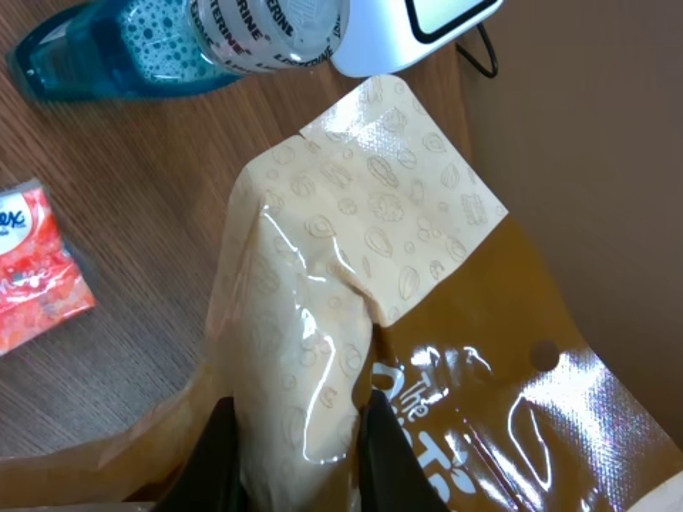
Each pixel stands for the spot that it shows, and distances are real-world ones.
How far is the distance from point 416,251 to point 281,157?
0.043 meters

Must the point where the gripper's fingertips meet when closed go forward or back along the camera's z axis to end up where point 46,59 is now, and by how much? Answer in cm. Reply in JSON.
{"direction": "forward", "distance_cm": 7.5}

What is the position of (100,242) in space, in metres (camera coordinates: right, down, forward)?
(-0.141, -0.008, 0.259)

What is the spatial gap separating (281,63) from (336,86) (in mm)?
261

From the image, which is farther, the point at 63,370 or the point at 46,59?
the point at 63,370

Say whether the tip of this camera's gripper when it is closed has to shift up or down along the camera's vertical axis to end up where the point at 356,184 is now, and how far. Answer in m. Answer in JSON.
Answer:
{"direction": "up", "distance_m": 0.052}

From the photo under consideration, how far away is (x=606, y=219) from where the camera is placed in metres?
0.530

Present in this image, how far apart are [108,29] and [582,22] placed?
41.6 centimetres

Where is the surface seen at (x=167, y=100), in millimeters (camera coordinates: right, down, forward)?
(-105, -93, 268)

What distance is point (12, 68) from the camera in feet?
0.666

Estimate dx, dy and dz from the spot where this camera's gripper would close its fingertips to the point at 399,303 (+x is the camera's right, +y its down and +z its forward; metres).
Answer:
(0.022, -0.023, 0.016)

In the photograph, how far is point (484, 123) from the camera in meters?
0.530

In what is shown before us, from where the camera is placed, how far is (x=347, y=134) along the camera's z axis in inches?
4.96

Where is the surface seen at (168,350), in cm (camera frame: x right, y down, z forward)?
(-12.0, 6.6, 31.2)

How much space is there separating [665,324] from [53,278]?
2.129 feet

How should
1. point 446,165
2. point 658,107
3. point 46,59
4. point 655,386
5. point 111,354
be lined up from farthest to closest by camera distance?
point 655,386 → point 658,107 → point 111,354 → point 46,59 → point 446,165

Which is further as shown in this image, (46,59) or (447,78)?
(447,78)

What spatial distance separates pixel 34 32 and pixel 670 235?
0.570m

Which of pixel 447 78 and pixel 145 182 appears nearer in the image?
pixel 145 182

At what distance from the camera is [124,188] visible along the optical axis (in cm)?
26.2

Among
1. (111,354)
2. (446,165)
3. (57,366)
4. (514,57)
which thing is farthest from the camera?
(514,57)

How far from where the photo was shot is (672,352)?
1.993ft

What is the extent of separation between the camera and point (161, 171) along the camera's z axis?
27.6 cm

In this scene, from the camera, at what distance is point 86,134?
0.783 feet

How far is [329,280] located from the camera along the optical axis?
0.321 ft

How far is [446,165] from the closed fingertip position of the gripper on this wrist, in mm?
87
